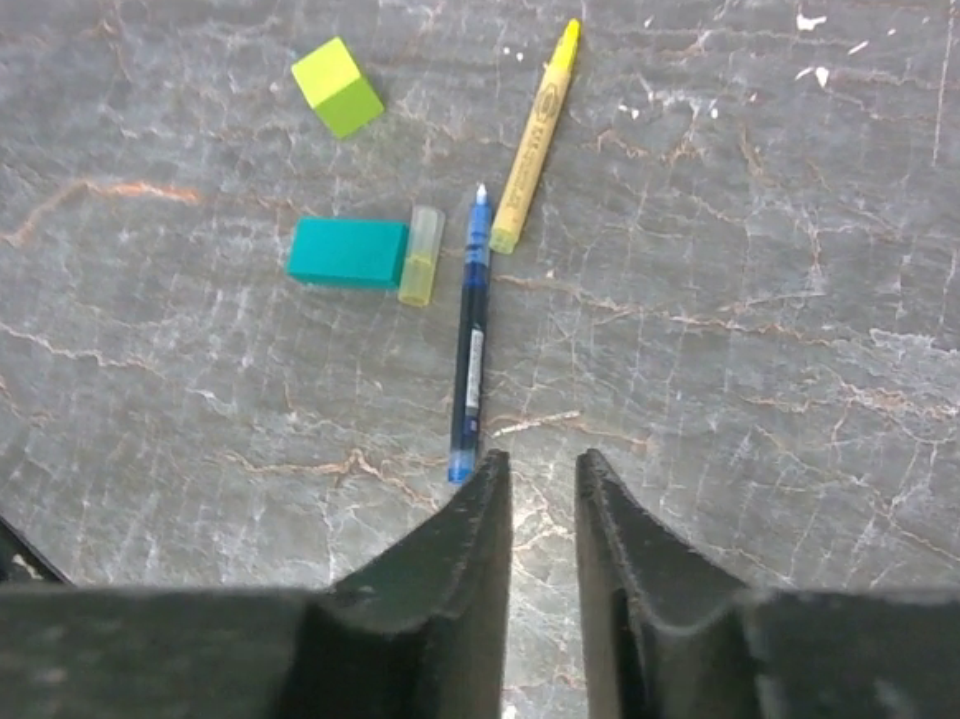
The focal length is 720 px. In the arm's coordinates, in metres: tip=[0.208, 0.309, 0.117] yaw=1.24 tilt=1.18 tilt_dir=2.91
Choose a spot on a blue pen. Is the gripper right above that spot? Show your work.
Blue pen: pixel (479, 228)
Going straight down, the gripper lands at: (618, 514)
Error right in the picture ≈ -0.051 m
Error up in the picture ≈ 0.111 m
Picture right, in the arm's axes = (cos(yaw), sin(yaw)) = (cos(1.24), sin(1.24)) = (0.325, 0.946)
Picture up, in the arm's axes = (-sin(yaw), cos(yaw)) = (-0.946, 0.325)
Move = error right · picture right + error up · picture up = -0.051 · (0.325, 0.946) + 0.111 · (-0.946, 0.325) = (-0.122, -0.012) m
Target = tip + move = (0.208, 0.309) + (-0.122, -0.012) = (0.086, 0.297) m
Distance to move = √((-0.122)² + (-0.012)²) = 0.123 m
Lined up (within 0.02 m)? 0.123 ≥ 0.02, so no
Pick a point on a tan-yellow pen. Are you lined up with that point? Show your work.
Tan-yellow pen: pixel (517, 195)
Going straight down, the gripper lands at: (618, 514)
Error right in the picture ≈ -0.035 m
Error up in the picture ≈ 0.122 m
Picture right, in the arm's axes = (cos(yaw), sin(yaw)) = (cos(1.24), sin(1.24)) = (0.325, 0.946)
Picture up, in the arm's axes = (-sin(yaw), cos(yaw)) = (-0.946, 0.325)
Move = error right · picture right + error up · picture up = -0.035 · (0.325, 0.946) + 0.122 · (-0.946, 0.325) = (-0.127, 0.007) m
Target = tip + move = (0.208, 0.309) + (-0.127, 0.007) = (0.081, 0.316) m
Distance to move = √((-0.127)² + 0.007²) = 0.127 m
Lined up (within 0.02 m)? 0.127 ≥ 0.02, so no
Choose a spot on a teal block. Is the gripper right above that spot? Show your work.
Teal block: pixel (347, 253)
Going straight down, the gripper lands at: (618, 514)
Error right in the picture ≈ -0.105 m
Error up in the picture ≈ 0.106 m
Picture right, in the arm's axes = (cos(yaw), sin(yaw)) = (cos(1.24), sin(1.24)) = (0.325, 0.946)
Picture up, in the arm's axes = (-sin(yaw), cos(yaw)) = (-0.946, 0.325)
Move = error right · picture right + error up · picture up = -0.105 · (0.325, 0.946) + 0.106 · (-0.946, 0.325) = (-0.134, -0.065) m
Target = tip + move = (0.208, 0.309) + (-0.134, -0.065) = (0.074, 0.244) m
Distance to move = √((-0.134)² + (-0.065)²) = 0.149 m
Lined up (within 0.02 m)? 0.149 ≥ 0.02, so no
